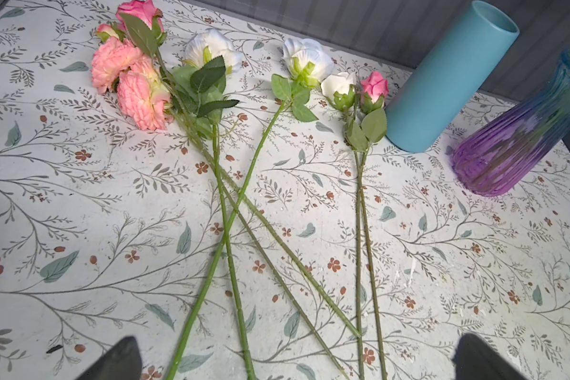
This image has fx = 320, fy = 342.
### From the camera's view, is the claim 'the teal cylinder vase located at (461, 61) is not left of the pink rose located at (114, 55)' mistaken?
no

### Which direction, right or left, do you sweep the teal cylinder vase to get it farther from the gripper, as the camera sees it?
right

### On a centred gripper, which side is a bumper pad against the pink rose located at (114, 55) least needed, left or right?
right

